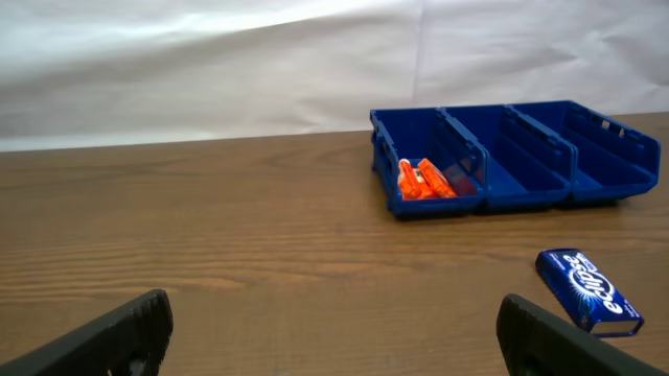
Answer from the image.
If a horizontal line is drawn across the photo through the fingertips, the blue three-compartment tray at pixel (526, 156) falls above it.
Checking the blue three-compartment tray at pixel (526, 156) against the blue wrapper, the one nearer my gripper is the blue wrapper.
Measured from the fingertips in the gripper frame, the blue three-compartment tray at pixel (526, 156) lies 23.3 cm to the right, 8.1 cm down and 35.0 cm forward.
